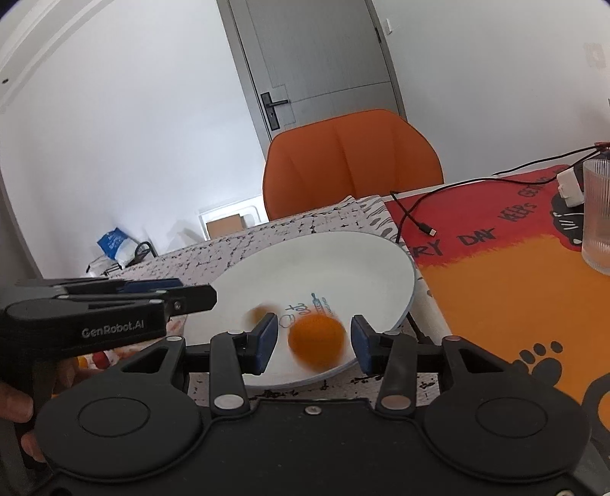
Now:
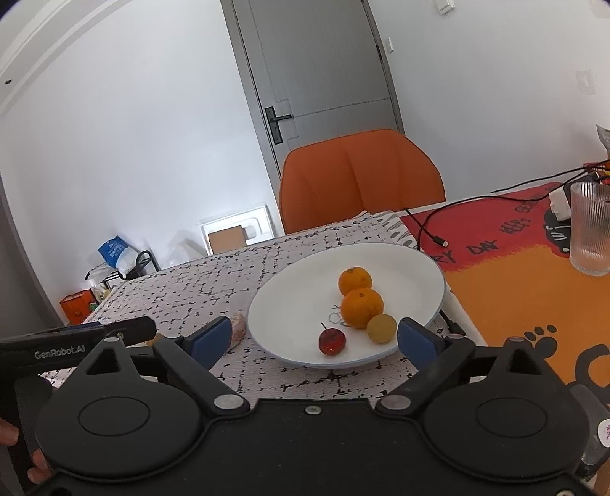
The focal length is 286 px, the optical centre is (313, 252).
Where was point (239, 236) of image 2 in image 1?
[237, 225]
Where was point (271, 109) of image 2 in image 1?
[267, 94]
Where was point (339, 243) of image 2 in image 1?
[313, 232]
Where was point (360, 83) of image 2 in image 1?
[358, 66]
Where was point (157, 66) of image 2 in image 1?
[151, 56]
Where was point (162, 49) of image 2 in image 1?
[156, 39]
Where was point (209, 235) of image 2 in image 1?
[207, 224]
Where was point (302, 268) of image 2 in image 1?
[259, 262]
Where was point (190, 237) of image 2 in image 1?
[188, 226]
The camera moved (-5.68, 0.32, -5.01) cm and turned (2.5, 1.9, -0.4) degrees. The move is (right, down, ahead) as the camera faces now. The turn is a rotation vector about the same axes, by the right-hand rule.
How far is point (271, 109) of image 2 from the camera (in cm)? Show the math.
In image 1: (267, 94)
Lens distortion: too large to triangulate
Estimated depth ≈ 153.1 cm
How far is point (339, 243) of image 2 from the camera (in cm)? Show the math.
In image 1: (313, 232)
Lens distortion: small
Corrected for the turn = (313, 232) rotated by (-2.5, -1.9, 0.4) degrees = (304, 244)
Shift in x = 304 − 339 = -35 px
Pixels from centre = 304 − 313 = -9 px
Depth = (focal length × move right − pixels from centre × move ahead) / shift = (286 × (-5.68) − (-9) × (-5.01)) / (-35) = (-1624.48 − 45.09) / (-35) = -1669.57 / (-35) = 47.7 cm
